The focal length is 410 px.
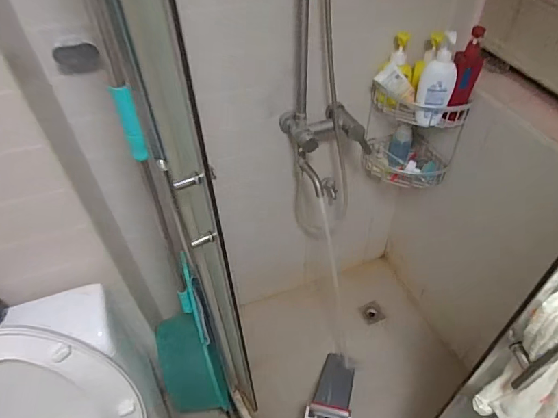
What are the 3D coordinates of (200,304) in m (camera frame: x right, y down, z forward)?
(-0.187, 0.237, 1.019)

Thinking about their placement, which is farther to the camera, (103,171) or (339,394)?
(339,394)

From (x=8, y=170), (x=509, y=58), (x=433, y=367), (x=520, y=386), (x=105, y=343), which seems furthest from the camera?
(x=433, y=367)

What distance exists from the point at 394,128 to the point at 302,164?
1.209ft

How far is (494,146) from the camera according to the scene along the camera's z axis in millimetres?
1132

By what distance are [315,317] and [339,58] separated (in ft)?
3.131

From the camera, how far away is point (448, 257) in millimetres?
1411

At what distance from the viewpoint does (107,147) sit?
3.626 ft

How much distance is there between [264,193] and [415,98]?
58.1 centimetres

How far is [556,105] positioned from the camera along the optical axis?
1.004 meters

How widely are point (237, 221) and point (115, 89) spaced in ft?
2.787

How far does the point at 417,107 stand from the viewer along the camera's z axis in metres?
1.125

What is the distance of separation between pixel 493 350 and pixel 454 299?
32.89 inches

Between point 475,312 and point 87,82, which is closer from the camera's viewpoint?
point 87,82

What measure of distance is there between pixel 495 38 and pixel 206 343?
1201 mm

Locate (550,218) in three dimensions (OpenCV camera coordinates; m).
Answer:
(0.709, 0.025, 0.988)

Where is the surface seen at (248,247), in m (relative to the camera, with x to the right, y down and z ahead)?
(-0.105, 0.147, 1.535)

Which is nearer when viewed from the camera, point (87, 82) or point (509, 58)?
point (87, 82)

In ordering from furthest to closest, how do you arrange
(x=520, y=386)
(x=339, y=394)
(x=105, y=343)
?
(x=339, y=394), (x=105, y=343), (x=520, y=386)

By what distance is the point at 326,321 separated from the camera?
154.7 cm

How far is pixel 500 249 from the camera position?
1193 millimetres

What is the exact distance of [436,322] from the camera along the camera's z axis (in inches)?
58.86

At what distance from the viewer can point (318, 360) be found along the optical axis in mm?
1499
